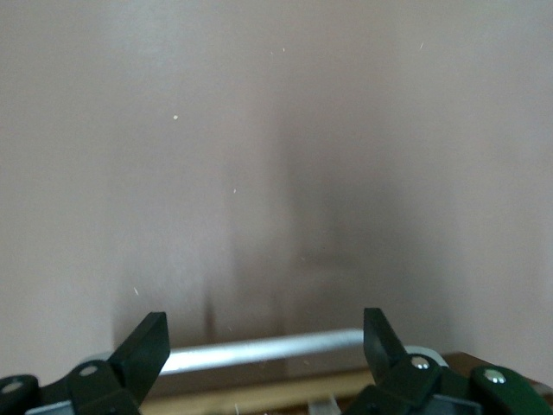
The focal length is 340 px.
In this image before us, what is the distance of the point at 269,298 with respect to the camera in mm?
358

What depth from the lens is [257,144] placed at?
37.4 centimetres

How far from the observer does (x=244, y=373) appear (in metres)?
0.34

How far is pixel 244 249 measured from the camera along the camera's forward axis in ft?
1.19

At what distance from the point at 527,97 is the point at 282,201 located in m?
0.34

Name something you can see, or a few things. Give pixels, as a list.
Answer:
- handle bar (260, 350)

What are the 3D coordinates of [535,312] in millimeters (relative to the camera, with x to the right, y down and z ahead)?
(296, 117, 384)

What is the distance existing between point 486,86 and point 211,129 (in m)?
0.34

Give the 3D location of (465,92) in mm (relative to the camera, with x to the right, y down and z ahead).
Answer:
(229, -145, 408)

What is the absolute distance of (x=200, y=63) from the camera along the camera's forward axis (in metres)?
0.38

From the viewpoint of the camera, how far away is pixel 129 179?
0.36 metres

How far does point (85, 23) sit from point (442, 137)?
16.91 inches

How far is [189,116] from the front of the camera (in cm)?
37.0

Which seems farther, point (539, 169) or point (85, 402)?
point (539, 169)

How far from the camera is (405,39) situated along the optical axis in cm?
40.8

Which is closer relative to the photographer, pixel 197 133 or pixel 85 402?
pixel 85 402

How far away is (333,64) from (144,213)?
275 millimetres
